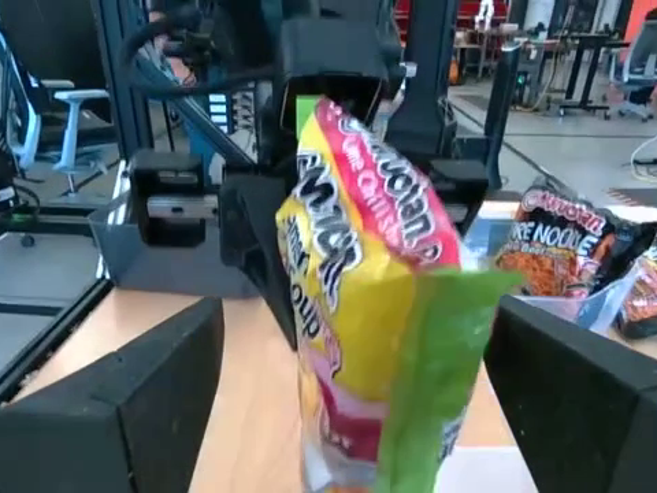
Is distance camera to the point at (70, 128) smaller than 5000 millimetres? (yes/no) Yes
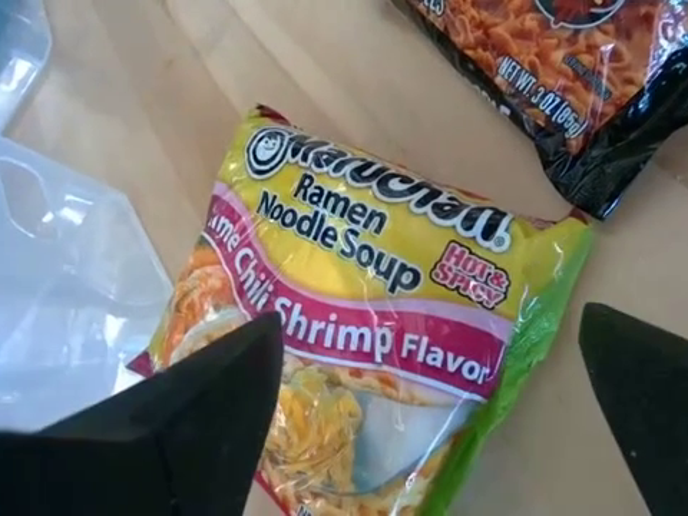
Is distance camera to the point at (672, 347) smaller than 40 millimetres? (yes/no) No
